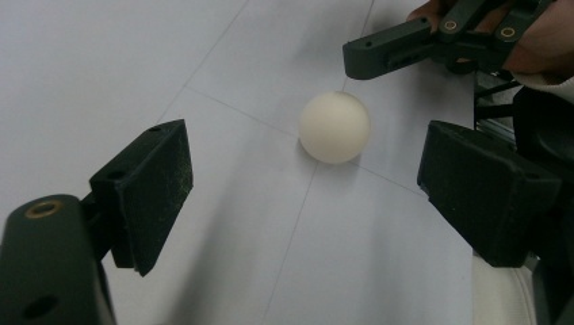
Q: How far off is the white ball from whoever took this picture?
A) 6 inches B) 3 inches C) 4 inches
A: A)
Q: Tell me if the white ball is wider than 1 inch.
A) No B) Yes
A: B)
